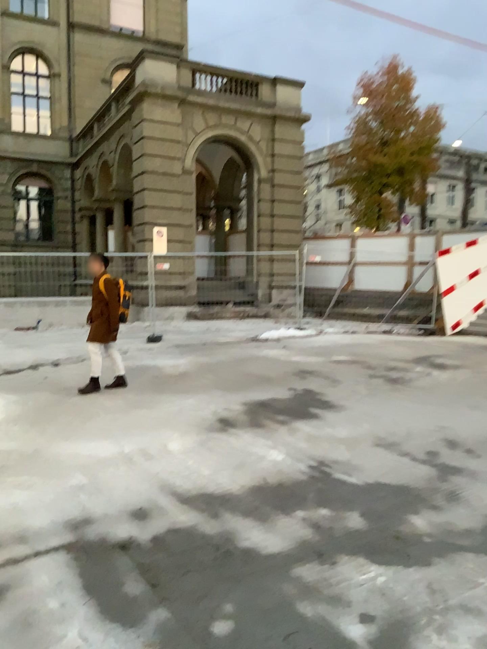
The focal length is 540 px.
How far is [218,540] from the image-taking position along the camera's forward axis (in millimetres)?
2975

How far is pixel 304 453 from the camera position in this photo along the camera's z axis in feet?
14.4

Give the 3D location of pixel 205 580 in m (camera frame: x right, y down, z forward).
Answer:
(-0.18, 1.26, 2.58)

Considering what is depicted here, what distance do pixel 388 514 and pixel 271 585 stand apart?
1051mm

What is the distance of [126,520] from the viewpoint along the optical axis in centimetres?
325

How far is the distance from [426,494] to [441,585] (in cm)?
107

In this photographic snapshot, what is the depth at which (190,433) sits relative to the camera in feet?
16.3

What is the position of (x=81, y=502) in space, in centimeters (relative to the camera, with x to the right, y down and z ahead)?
(-105, 120, 351)

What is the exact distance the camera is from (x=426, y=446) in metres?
4.45

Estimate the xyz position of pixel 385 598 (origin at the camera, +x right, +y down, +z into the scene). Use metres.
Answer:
(0.64, 1.27, 2.43)

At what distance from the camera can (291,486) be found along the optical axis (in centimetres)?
373

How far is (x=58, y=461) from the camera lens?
4.27m

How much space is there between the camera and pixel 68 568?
2.72 meters

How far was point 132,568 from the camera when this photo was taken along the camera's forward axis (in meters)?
2.71
